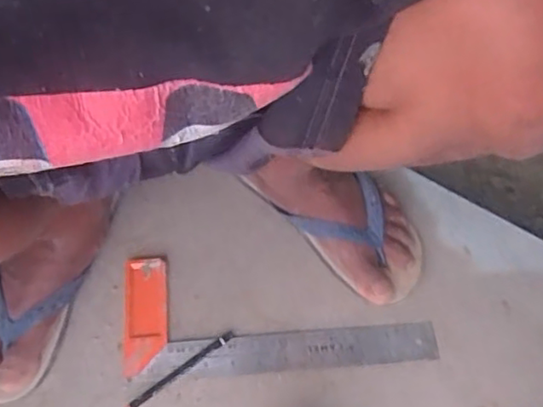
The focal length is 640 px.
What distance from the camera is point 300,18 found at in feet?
0.773

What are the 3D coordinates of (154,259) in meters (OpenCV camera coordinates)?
(-0.121, 0.058, 0.661)

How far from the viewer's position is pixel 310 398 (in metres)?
0.608

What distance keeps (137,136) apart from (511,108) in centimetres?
16.4

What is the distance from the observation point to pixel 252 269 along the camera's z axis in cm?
66.6

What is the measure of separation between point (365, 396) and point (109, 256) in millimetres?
294

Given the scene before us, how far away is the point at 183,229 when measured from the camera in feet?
2.272

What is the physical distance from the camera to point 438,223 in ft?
2.278

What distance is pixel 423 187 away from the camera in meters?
0.715

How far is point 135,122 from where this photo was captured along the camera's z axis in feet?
0.848

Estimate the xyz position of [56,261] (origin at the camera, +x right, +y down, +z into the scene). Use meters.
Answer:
(-0.201, 0.055, 0.597)

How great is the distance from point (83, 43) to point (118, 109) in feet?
0.091

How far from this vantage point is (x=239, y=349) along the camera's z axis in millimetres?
624

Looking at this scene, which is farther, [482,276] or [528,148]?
[482,276]

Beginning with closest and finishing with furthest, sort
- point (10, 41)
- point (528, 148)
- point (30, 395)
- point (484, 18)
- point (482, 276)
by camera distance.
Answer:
point (10, 41) < point (484, 18) < point (528, 148) < point (30, 395) < point (482, 276)

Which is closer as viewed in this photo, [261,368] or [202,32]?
[202,32]

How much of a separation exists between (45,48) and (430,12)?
0.159 meters

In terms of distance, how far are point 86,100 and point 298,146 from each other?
0.480ft

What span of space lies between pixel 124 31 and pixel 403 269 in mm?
470

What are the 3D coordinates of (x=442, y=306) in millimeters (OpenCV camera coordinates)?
(174, 104, 650)

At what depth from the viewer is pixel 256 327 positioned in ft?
2.088

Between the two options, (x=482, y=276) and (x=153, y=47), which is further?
(x=482, y=276)

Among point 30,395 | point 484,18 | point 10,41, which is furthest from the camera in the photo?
point 30,395
